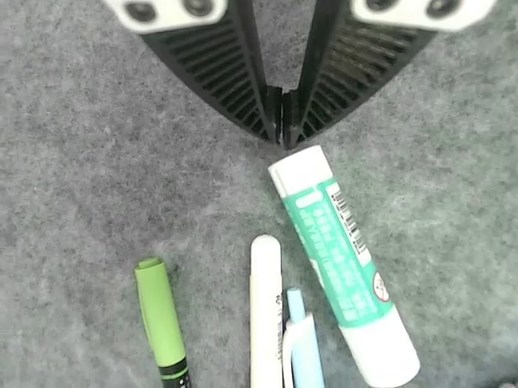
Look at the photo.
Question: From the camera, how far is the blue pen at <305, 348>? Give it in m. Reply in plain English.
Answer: It's roughly 0.134 m from the lens.

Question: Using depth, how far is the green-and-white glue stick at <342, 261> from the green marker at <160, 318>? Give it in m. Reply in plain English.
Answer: Looks like 0.073 m.

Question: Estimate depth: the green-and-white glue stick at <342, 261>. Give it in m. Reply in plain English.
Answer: Roughly 0.122 m from the viewpoint.

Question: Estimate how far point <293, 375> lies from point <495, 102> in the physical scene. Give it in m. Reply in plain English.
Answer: ~0.120 m

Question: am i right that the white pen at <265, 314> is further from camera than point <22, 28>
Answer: no

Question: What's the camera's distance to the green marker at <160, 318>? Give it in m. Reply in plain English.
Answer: It's roughly 0.141 m from the lens.

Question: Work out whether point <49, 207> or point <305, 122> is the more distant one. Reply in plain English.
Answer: Point <49, 207> sits farther back.

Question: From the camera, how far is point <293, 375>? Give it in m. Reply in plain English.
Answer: 0.138 m, roughly.

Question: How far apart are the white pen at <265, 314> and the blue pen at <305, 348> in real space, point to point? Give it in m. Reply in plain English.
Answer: Somewhere around 0.019 m.

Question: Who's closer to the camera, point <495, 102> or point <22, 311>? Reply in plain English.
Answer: Looks like point <495, 102>.

